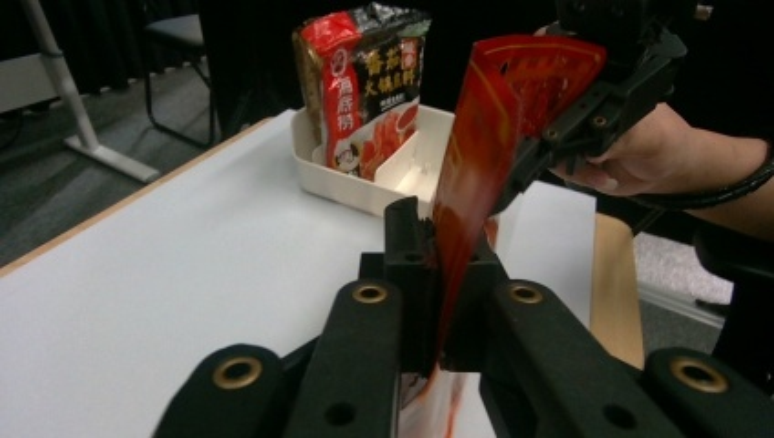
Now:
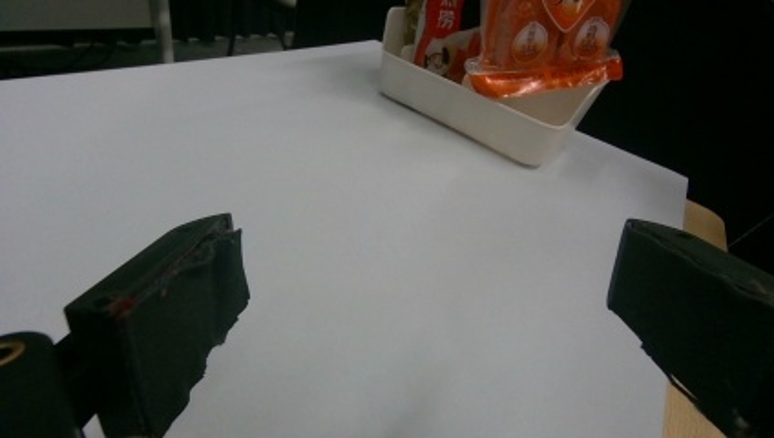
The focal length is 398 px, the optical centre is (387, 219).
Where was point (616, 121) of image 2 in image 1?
hidden
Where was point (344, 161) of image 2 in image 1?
[282, 301]
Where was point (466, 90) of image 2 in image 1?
[379, 186]
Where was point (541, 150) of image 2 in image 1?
hidden
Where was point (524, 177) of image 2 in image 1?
hidden
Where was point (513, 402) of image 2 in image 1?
out of view
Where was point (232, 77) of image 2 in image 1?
[158, 222]
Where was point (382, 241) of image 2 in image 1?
hidden
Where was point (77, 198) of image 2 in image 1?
out of view
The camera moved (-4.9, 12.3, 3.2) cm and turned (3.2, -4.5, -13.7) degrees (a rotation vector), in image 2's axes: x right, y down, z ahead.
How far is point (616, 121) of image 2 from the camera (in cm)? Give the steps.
Same point in image 1: hidden, so can't triangulate
Estimated depth ≈ 66.1 cm
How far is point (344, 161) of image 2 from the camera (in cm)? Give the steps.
Same point in image 1: (282, 301)
Lens distortion: small
Corrected for the turn = (282, 301) rotated by (-3.2, 4.5, 13.7) degrees = (295, 299)
Disparity in y = 299 - 161 = 138 px
Pixels from centre = 299 - 219 = 80 px
Depth = (focal length · move down - pixels from centre · move ahead) / disparity = (398 · 12.3 - 80 · 3.2) / 138 = (4895.4 - 256) / 138 = 4639.4 / 138 = 33.6 cm
